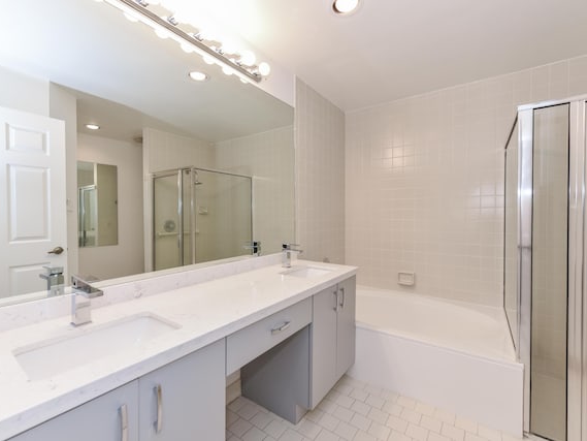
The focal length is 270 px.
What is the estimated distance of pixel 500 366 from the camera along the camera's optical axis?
4.89 ft

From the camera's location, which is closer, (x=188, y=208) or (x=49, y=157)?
(x=49, y=157)

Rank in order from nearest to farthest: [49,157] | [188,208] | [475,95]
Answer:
1. [49,157]
2. [188,208]
3. [475,95]

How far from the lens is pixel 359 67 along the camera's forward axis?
2060 mm

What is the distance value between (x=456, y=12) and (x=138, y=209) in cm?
195

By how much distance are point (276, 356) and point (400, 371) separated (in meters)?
0.85

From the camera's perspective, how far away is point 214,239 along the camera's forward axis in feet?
5.39

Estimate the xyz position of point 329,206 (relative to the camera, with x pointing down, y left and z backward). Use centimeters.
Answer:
(-14, -34, -264)

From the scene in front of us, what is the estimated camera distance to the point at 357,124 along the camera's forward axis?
284 cm

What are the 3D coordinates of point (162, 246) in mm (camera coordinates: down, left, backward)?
(129, 654, -1354)

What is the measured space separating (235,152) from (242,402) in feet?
5.16

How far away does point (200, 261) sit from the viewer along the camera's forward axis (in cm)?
153

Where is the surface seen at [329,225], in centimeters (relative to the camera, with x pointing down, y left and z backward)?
(5, -34, -264)

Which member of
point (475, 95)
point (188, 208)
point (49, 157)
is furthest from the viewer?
point (475, 95)

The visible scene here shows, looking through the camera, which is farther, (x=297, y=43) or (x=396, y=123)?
(x=396, y=123)

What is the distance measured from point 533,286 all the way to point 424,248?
1.06m

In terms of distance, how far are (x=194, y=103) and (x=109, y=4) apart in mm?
514

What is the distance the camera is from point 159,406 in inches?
28.3

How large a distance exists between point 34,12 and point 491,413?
8.96ft

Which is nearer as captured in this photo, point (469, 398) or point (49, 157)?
point (49, 157)

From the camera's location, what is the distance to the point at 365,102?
2.67m

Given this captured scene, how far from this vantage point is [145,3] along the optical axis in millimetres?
1176

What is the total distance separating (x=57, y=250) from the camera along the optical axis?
1.01 metres
